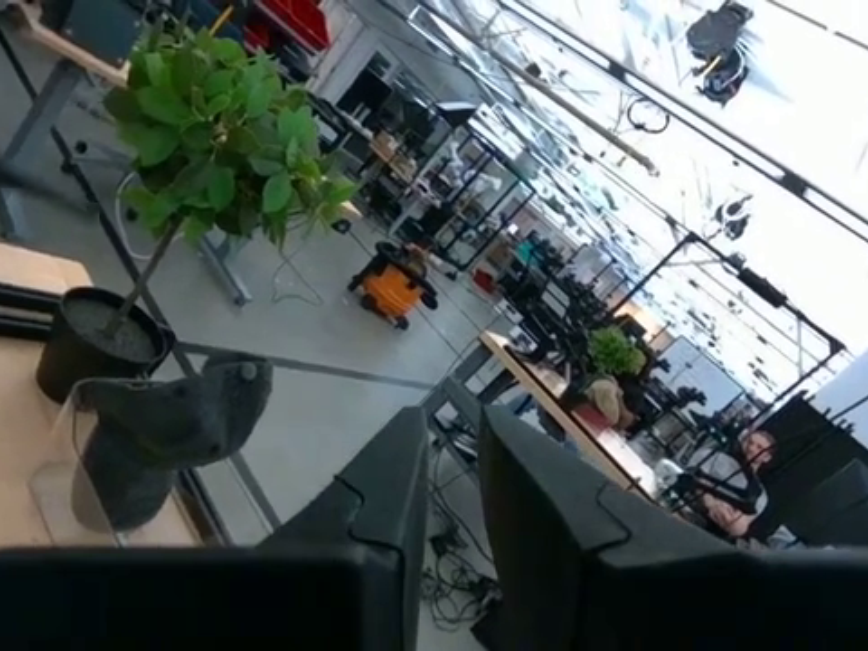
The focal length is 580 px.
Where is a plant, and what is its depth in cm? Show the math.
Pixel: (615, 355)
Opposite edges: (591, 334), (631, 373)
Size in the image = sqrt((631 - 591)**2 + (373 - 334)**2) = 56 px
True size ~ 25.3 cm
Depth = focal length * true size / size in the image = 580 * 25.3 / 56 = 262.0 cm
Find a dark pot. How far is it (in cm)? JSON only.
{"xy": [76, 360], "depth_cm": 61.1}
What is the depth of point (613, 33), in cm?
411.2
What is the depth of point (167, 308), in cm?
273.1
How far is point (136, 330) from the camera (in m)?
0.690
